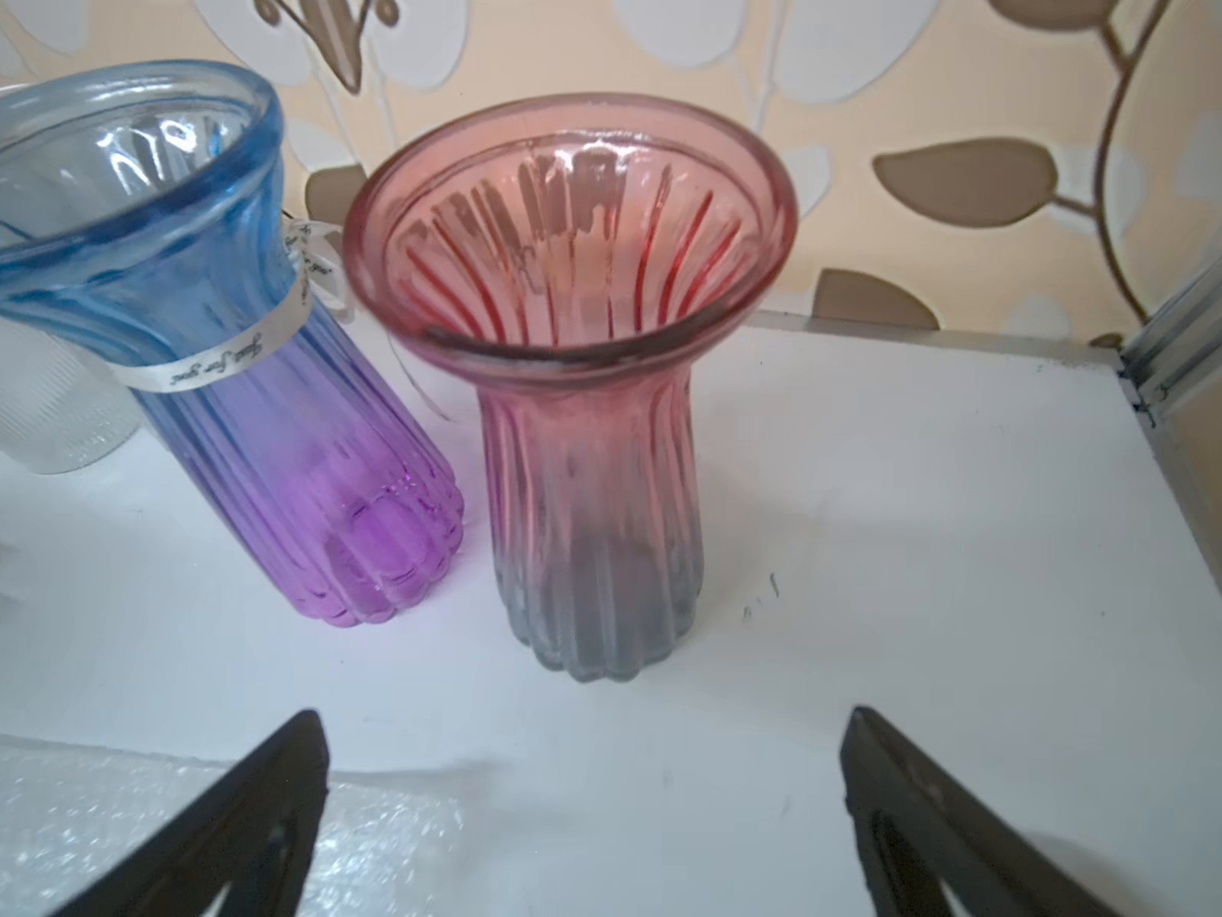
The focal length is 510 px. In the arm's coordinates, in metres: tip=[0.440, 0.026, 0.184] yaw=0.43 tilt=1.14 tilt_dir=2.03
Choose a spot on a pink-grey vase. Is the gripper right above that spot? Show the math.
Pink-grey vase: pixel (592, 477)
Spot straight below the gripper: (592, 832)
Gap right in the picture ~ 0.004 m
Gap up in the picture ~ 0.071 m
Picture right, in the arm's axes = (cos(yaw), sin(yaw)) = (cos(0.43), sin(0.43)) = (0.909, 0.417)
Picture up, in the arm's axes = (-sin(yaw), cos(yaw)) = (-0.417, 0.909)
Move = gap right * picture right + gap up * picture up = 0.004 * (0.909, 0.417) + 0.071 * (-0.417, 0.909) = (-0.026, 0.066) m
New position = tip + move = (0.440, 0.026) + (-0.026, 0.066) = (0.414, 0.092) m
Distance to move = sqrt((-0.026)**2 + 0.066**2) = 0.071 m
Lined up (within 0.02 m)? 0.071 >= 0.02, so no
